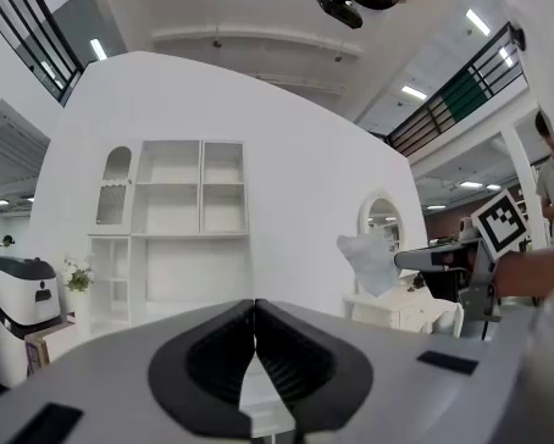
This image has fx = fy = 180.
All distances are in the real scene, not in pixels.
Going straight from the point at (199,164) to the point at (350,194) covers 1.27 metres.
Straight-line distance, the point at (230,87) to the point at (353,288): 2.14 metres.
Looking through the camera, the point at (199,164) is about 1.04 metres away.
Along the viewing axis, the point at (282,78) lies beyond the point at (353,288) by 2.63 metres.
